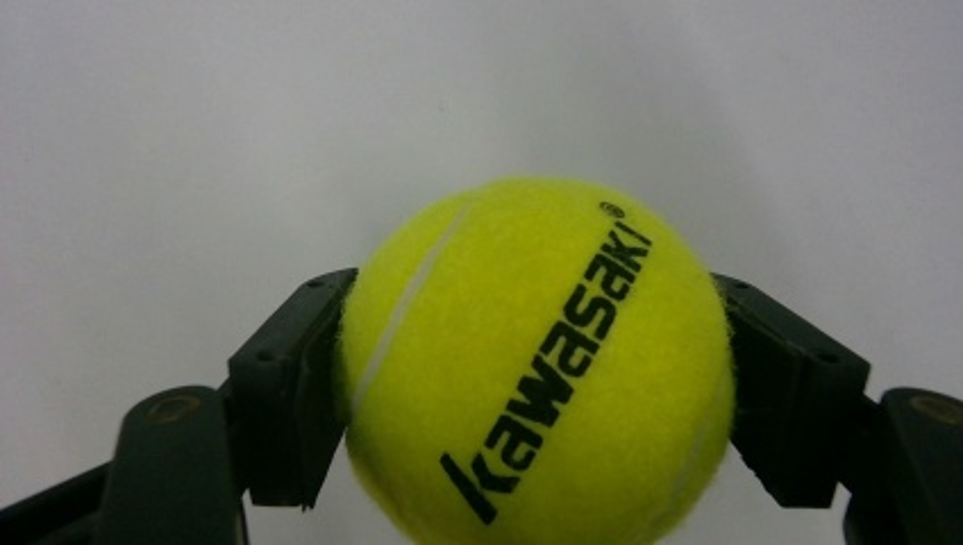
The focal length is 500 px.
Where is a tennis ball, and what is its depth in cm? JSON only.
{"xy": [537, 373], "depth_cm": 6.3}
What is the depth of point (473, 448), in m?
0.06
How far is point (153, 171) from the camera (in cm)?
13.7
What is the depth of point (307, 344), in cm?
7.2
